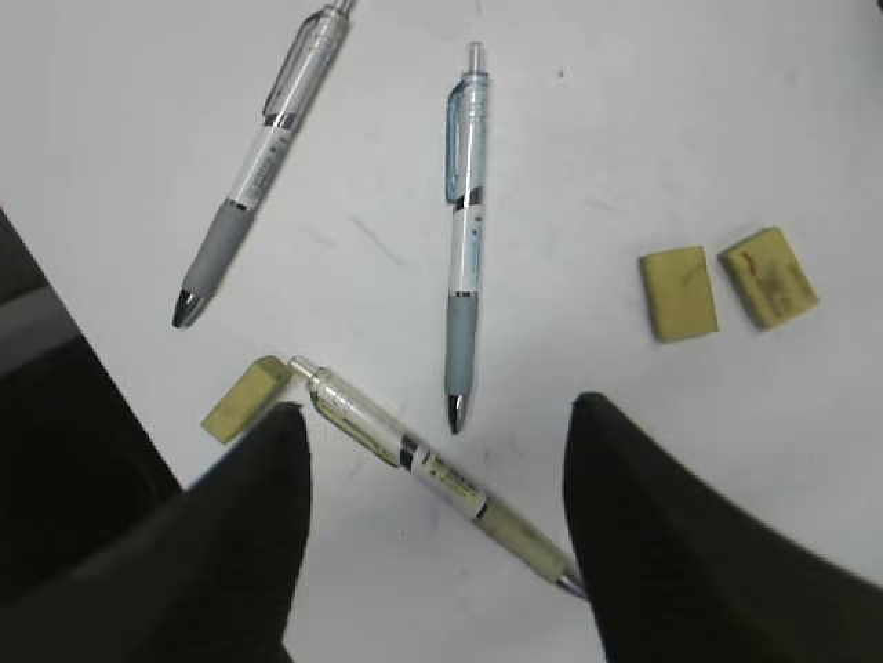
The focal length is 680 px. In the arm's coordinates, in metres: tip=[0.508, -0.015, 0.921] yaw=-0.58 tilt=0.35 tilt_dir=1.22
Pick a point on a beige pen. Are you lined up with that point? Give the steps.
Beige pen: pixel (428, 470)
Where the gripper would land: (460, 343)
Offset right in the image ≈ -0.012 m
Offset up in the image ≈ -0.050 m
Image right, in the arm's axes = (cos(yaw), sin(yaw)) = (cos(-0.58), sin(-0.58)) = (0.836, -0.548)
Image up, in the arm's axes = (-sin(yaw), cos(yaw)) = (0.548, 0.836)
Move = offset right * image right + offset up * image up = -0.012 * (0.836, -0.548) + (-0.050) * (0.548, 0.836) = (-0.037, -0.035) m
Target = tip + move = (0.508, -0.015) + (-0.037, -0.035) = (0.471, -0.050) m
Distance to move = sqrt((-0.037)^2 + (-0.035)^2) = 0.051 m
Lined up (within 0.02 m)? 0.051 >= 0.02, so no
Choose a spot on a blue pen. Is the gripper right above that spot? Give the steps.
Blue pen: pixel (467, 234)
Where the gripper would land: (460, 343)
Offset right in the image ≈ 0.003 m
Offset up in the image ≈ 0.041 m
Image right, in the arm's axes = (cos(yaw), sin(yaw)) = (cos(-0.58), sin(-0.58)) = (0.836, -0.548)
Image up, in the arm's axes = (-sin(yaw), cos(yaw)) = (0.548, 0.836)
Move = offset right * image right + offset up * image up = 0.003 * (0.836, -0.548) + 0.041 * (0.548, 0.836) = (0.025, 0.033) m
Target = tip + move = (0.508, -0.015) + (0.025, 0.033) = (0.533, 0.018) m
Distance to move = sqrt(0.025^2 + 0.033^2) = 0.041 m
Lined up (within 0.02 m)? 0.041 >= 0.02, so no
